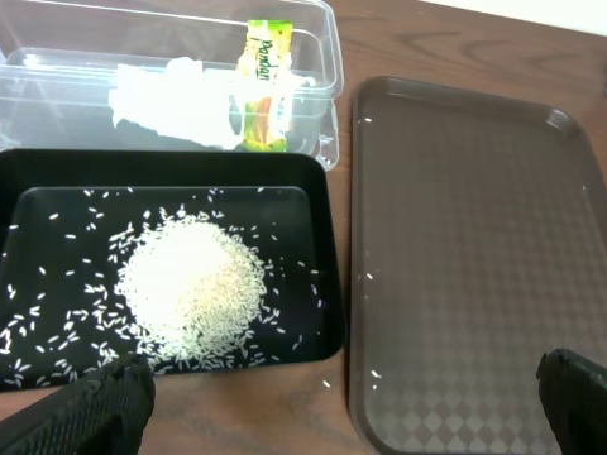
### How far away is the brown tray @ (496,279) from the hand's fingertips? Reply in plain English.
The brown tray @ (496,279) is located 0.340m from the end effector's fingertips.

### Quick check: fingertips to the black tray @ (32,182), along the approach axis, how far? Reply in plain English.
In the pointing direction, the distance still to close between the jaws and the black tray @ (32,182) is 0.259m.

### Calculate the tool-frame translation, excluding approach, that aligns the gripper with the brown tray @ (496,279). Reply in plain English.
To line the gripper up with the brown tray @ (496,279) in its own frame, it should move 0.149m to the right and 0.149m down.

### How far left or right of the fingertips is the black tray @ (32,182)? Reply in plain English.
I need to move sideways to line up with the black tray @ (32,182), and the move is 0.267m to the left.

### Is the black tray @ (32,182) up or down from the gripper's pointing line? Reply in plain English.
For pointing at the black tray @ (32,182), the required vertical shift in the gripper's own frame is down.

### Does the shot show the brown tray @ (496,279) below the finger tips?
No.

